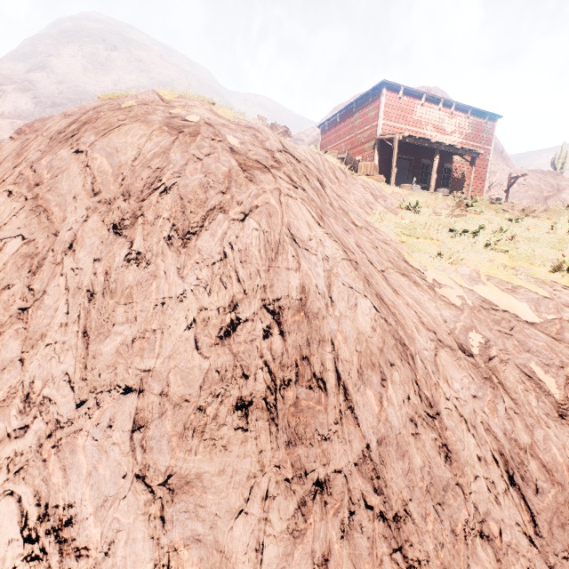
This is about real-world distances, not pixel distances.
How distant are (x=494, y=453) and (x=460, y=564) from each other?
1.01m

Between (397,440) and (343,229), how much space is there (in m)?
2.75

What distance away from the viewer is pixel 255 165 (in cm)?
381

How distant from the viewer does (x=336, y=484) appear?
247 cm

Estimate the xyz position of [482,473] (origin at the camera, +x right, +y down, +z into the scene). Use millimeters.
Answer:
(1896, 1811, 2727)

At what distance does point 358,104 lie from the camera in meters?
19.2

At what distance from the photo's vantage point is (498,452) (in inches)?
112

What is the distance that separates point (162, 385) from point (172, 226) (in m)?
1.69

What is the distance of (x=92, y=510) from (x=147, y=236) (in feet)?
8.32

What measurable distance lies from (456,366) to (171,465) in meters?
3.13

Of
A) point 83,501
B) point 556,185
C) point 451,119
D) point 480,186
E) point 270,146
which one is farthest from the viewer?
point 556,185

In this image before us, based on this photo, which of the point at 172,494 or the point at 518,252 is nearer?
the point at 172,494

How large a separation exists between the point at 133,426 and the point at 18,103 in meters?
95.9

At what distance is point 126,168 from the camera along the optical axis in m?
3.70

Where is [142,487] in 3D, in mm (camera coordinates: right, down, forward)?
(-1181, 1692, 2369)

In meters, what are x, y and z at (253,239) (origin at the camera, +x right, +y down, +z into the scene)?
(-0.34, -0.50, 3.14)

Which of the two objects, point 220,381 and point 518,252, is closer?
point 220,381

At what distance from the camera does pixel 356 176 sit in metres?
11.1

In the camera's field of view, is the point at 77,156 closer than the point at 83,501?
No

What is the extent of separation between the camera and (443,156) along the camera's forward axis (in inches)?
763

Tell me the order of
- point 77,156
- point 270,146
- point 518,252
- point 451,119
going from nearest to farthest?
1. point 77,156
2. point 270,146
3. point 518,252
4. point 451,119

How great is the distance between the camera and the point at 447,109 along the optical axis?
1883cm

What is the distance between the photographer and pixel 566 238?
23.0ft
